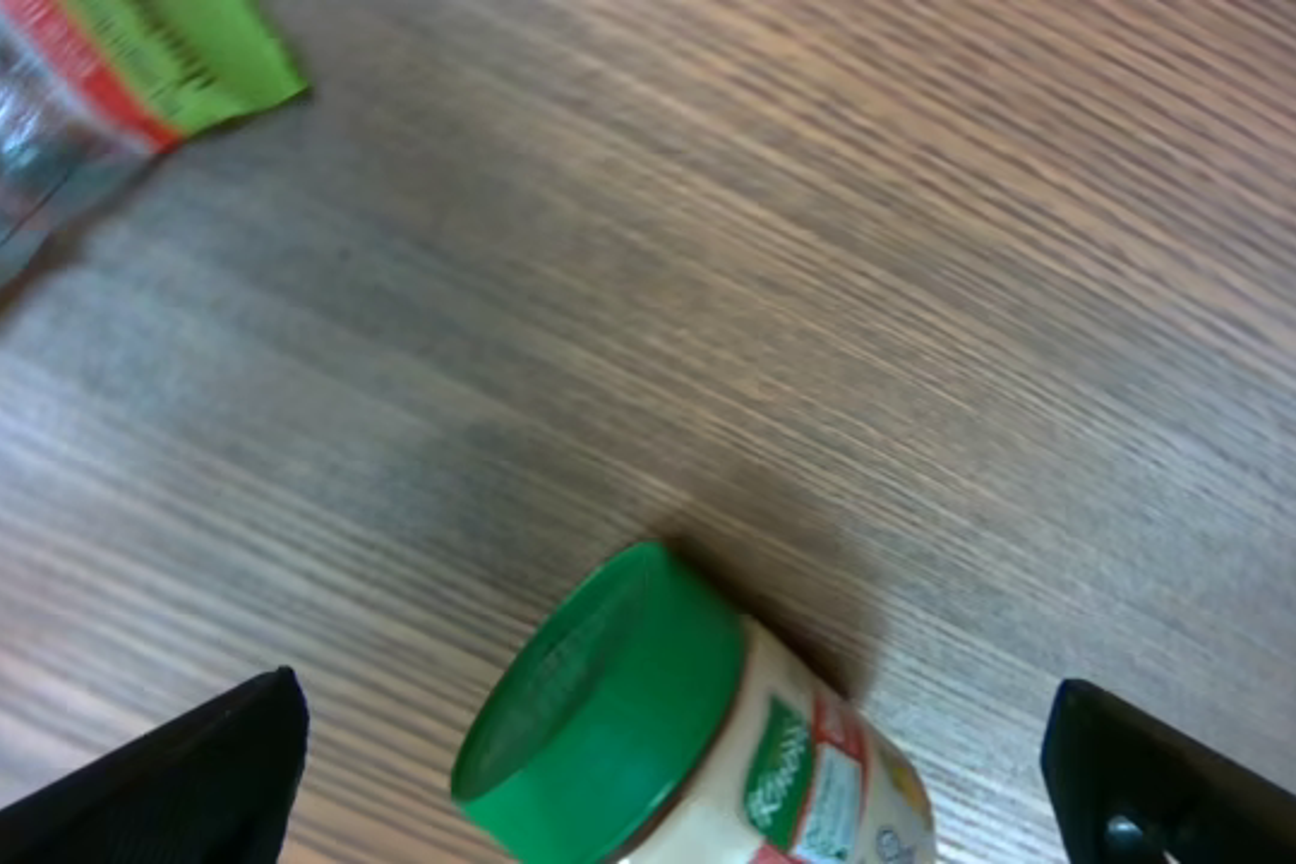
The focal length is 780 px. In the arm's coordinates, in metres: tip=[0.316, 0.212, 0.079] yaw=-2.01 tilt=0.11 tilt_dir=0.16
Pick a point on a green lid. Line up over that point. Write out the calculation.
Green lid: pixel (603, 711)
Spot straight below the gripper: (700, 455)
Error right in the picture ≈ -0.013 m
Error up in the picture ≈ -0.018 m
Picture right, in the arm's axes = (cos(yaw), sin(yaw)) = (cos(-2.01), sin(-2.01)) = (-0.425, -0.905)
Picture up, in the arm's axes = (-sin(yaw), cos(yaw)) = (0.905, -0.425)
Move = error right * picture right + error up * picture up = -0.013 * (-0.425, -0.905) + (-0.018) * (0.905, -0.425) = (-0.011, 0.019) m
New position = tip + move = (0.316, 0.212) + (-0.011, 0.019) = (0.305, 0.231) m
Length of the move = sqrt((-0.011)^2 + 0.019^2) = 0.022 m
Lined up before the move (within 0.02 m)? 0.022 >= 0.02, so no
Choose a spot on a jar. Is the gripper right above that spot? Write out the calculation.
Jar: pixel (668, 747)
Spot straight below the gripper: (700, 455)
Error right in the picture ≈ -0.002 m
Error up in the picture ≈ -0.022 m
Picture right, in the arm's axes = (cos(yaw), sin(yaw)) = (cos(-2.01), sin(-2.01)) = (-0.425, -0.905)
Picture up, in the arm's axes = (-sin(yaw), cos(yaw)) = (0.905, -0.425)
Move = error right * picture right + error up * picture up = -0.002 * (-0.425, -0.905) + (-0.022) * (0.905, -0.425) = (-0.019, 0.011) m
New position = tip + move = (0.316, 0.212) + (-0.019, 0.011) = (0.297, 0.223) m
Length of the move = sqrt((-0.019)^2 + 0.011^2) = 0.022 m
Lined up (within 0.02 m)? 0.022 >= 0.02, so no
